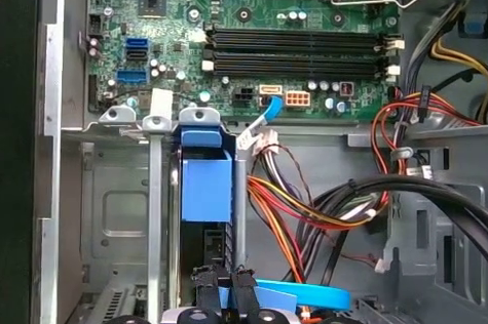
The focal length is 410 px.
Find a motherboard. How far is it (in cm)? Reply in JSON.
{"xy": [212, 10], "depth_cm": 31.6}
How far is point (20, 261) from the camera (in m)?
0.151
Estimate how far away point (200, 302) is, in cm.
13.5
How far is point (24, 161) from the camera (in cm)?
15.2
